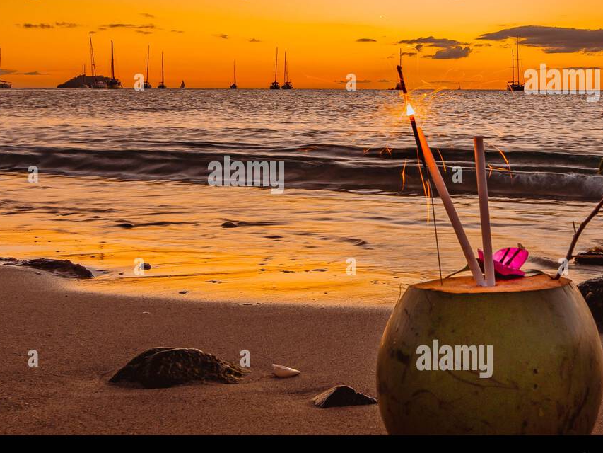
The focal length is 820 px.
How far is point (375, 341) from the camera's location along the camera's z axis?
14.9 feet

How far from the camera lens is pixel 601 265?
728cm

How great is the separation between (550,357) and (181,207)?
9984mm

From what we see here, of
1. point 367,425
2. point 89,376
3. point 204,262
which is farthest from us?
point 204,262

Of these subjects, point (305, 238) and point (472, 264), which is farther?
point (305, 238)

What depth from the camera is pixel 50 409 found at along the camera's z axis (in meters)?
3.26

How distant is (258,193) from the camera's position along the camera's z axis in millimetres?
13225

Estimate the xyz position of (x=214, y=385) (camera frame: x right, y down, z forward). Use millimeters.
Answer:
(-382, 697, 3618)

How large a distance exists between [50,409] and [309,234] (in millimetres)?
6011

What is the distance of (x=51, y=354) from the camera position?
410 cm

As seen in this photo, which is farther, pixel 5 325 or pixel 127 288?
pixel 127 288

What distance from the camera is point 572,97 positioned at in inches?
3138

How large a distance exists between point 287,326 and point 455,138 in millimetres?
22156

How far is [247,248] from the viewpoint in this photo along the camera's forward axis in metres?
8.11

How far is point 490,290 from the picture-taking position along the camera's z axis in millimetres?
1967

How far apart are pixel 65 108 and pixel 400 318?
59054mm

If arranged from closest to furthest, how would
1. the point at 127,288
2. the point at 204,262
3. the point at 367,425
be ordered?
the point at 367,425
the point at 127,288
the point at 204,262

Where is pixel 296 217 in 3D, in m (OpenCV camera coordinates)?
(-0.06, -0.11, 10.57)

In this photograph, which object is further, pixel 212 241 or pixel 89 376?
pixel 212 241

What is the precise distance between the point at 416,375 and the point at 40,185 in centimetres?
1394

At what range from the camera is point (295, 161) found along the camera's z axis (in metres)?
19.3

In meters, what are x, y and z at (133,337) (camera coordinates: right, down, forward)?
(-0.92, 0.61, 4.50)
